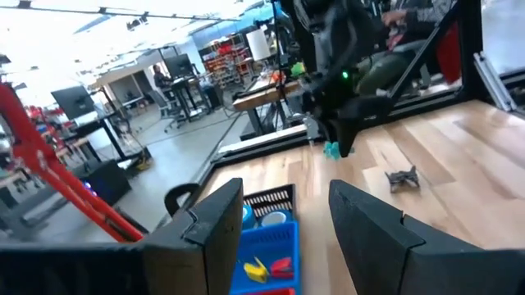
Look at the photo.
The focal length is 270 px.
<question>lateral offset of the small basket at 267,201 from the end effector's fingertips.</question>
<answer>It's 0.7 centimetres left.</answer>
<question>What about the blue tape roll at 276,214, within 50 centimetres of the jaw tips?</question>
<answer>Yes</answer>
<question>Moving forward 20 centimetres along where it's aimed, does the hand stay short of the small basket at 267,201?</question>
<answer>Yes</answer>
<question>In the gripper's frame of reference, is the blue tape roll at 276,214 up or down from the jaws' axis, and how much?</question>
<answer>It's 22.0 centimetres down in the gripper's frame.</answer>
